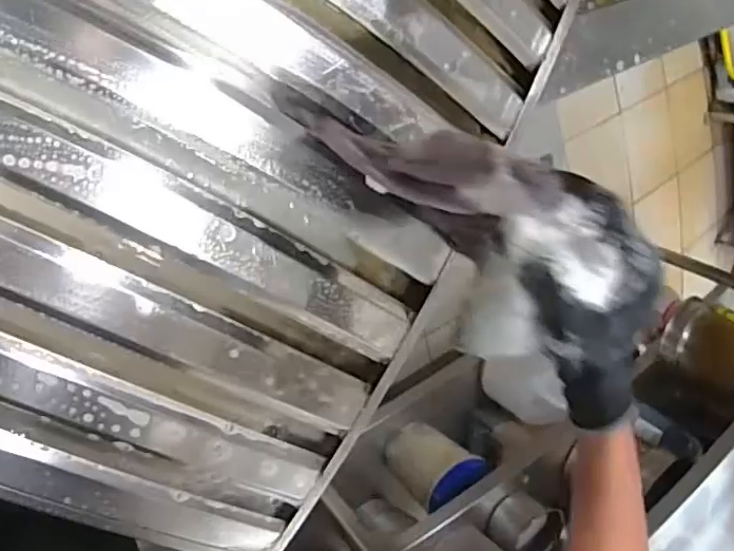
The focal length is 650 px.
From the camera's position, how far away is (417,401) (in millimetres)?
1619

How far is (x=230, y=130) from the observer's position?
0.44m

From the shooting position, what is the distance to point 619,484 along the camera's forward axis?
0.39 m

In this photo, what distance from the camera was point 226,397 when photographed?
1.652 feet

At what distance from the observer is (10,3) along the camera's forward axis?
1.102 feet

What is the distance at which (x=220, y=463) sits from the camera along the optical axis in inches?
20.10

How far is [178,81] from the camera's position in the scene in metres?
0.41

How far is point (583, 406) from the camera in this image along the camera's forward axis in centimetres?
38.1

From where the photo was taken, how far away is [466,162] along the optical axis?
37.6cm
